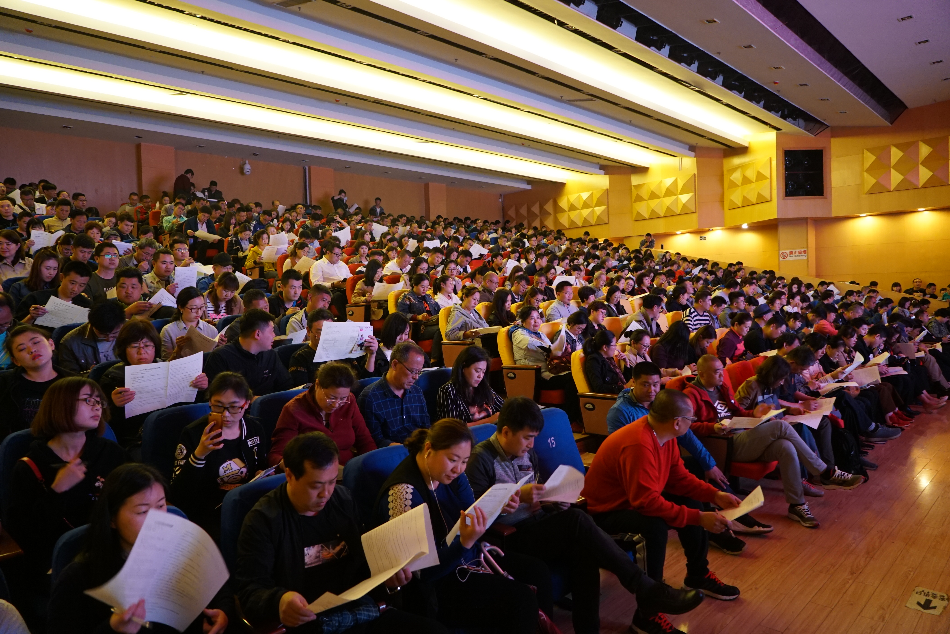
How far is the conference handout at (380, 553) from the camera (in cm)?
195.0
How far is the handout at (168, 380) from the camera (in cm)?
299.0
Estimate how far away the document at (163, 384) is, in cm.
299.0
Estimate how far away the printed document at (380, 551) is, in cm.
195.0
